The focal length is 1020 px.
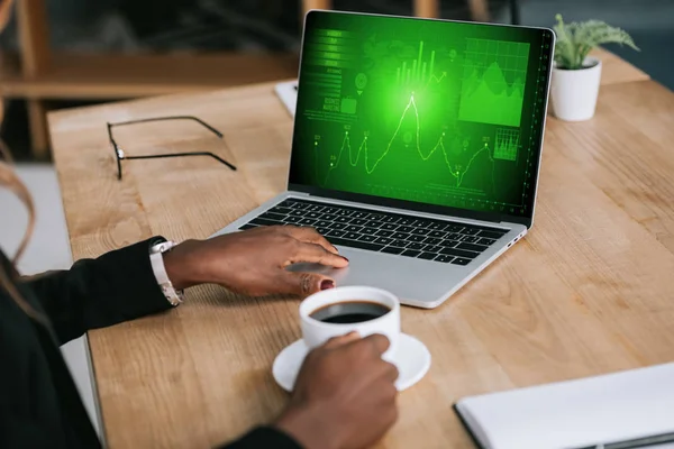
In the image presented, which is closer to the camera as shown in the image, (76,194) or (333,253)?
(333,253)

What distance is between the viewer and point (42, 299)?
4.04 feet

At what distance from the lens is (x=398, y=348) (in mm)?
1041

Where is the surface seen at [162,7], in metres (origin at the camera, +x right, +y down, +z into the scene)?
(-0.76, -0.95, 4.44)

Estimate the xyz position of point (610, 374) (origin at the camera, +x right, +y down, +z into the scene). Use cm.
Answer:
(27, 15, 99)

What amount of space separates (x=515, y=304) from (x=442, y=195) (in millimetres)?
275

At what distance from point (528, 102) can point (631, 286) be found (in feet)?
0.95

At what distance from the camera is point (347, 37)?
143 centimetres

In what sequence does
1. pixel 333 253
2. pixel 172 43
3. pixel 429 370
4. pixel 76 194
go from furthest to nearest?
pixel 172 43 > pixel 76 194 > pixel 333 253 > pixel 429 370

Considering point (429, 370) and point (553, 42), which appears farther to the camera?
point (553, 42)

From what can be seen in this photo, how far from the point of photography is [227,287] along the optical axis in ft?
3.95

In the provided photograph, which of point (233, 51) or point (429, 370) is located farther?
point (233, 51)

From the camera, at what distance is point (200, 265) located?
1192 mm

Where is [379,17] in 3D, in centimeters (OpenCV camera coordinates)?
(6, -29, 142)

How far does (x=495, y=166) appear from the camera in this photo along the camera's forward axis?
1.34 meters

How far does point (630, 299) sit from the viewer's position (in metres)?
1.14

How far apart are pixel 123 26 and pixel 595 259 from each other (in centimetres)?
346

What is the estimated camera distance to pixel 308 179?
147 cm

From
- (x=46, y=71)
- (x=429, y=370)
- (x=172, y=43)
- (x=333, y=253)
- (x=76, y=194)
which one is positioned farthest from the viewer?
(x=172, y=43)

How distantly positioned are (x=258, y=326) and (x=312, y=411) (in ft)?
0.84

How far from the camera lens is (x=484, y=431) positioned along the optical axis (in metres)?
0.89

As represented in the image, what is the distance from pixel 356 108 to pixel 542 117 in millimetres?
263

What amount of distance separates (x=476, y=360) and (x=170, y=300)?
0.37 meters
